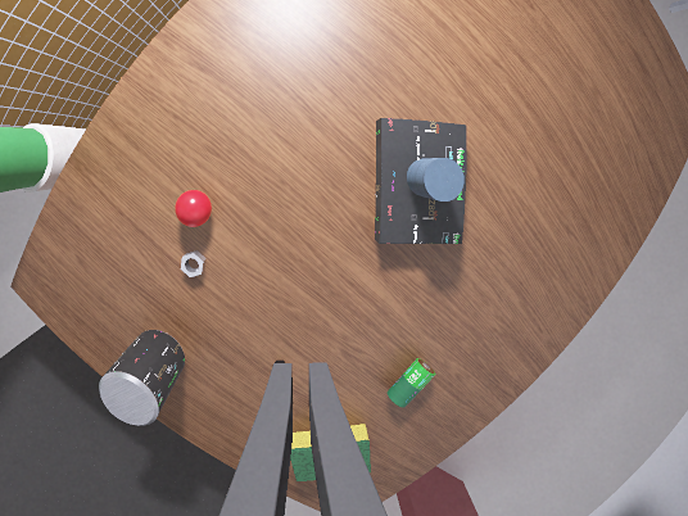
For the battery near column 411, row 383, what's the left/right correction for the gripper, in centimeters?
right 13.8
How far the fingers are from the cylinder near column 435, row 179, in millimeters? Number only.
244
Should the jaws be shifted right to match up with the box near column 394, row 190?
Yes
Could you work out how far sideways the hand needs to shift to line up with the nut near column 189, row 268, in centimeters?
left 12.8
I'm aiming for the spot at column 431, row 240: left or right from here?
right
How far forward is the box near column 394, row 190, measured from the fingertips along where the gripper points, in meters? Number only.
0.258
